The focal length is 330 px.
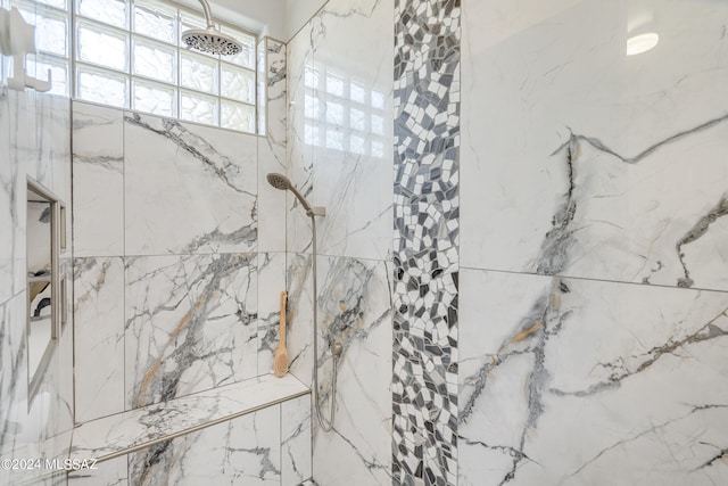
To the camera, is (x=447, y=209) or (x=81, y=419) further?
(x=81, y=419)

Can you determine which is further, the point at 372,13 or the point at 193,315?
the point at 193,315

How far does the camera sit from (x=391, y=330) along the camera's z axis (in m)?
1.22

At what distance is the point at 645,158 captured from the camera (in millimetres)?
628

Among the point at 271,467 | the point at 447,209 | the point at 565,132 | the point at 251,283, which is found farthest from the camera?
the point at 251,283

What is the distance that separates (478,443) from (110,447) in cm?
135

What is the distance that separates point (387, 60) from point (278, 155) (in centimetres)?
93

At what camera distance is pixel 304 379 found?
5.85ft

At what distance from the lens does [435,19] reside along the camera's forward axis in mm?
1032

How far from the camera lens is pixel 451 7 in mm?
990

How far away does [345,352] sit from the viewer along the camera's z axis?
146cm

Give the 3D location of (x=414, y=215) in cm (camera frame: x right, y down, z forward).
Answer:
(17, -9, 112)

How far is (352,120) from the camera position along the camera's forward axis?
142cm

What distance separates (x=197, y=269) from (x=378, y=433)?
1173 millimetres

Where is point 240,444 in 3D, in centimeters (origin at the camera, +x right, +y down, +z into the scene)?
(-56, 91, 148)

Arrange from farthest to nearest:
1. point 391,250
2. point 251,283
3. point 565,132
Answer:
point 251,283 → point 391,250 → point 565,132

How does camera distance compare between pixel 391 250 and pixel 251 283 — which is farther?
pixel 251 283

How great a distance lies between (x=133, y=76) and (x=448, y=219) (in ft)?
5.52

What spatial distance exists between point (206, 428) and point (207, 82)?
5.72ft

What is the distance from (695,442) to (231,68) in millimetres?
2306

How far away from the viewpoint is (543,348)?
78cm

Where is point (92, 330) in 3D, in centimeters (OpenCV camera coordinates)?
(-119, 38, 143)

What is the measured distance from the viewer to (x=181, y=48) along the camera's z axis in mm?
1742
